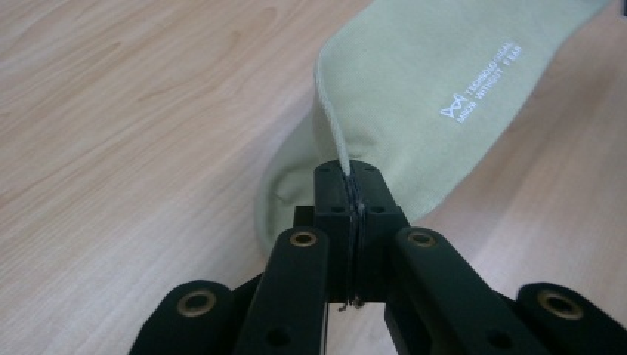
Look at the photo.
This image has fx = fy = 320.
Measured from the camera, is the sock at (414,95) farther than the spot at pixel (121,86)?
no

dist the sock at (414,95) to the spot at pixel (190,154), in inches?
6.3 inches

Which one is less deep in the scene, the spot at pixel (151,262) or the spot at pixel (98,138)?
the spot at pixel (151,262)

